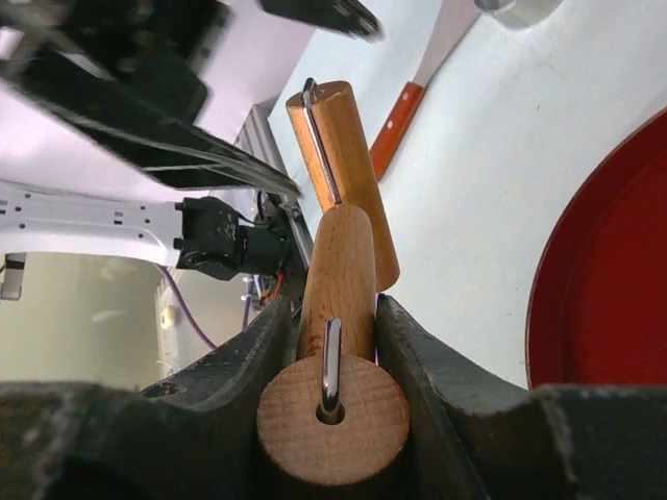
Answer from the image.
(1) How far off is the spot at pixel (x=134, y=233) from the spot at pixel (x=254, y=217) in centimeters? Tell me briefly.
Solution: The distance is about 23.3 cm.
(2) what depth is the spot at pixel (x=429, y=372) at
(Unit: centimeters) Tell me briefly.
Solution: About 8.3 cm from the camera.
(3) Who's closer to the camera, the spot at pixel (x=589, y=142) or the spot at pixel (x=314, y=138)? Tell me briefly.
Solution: The spot at pixel (x=314, y=138) is nearer.
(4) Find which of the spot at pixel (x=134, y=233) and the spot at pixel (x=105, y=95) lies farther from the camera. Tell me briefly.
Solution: The spot at pixel (x=134, y=233), by depth.
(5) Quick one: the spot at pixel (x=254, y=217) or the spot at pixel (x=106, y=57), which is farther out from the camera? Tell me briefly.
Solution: The spot at pixel (x=254, y=217) sits farther back.
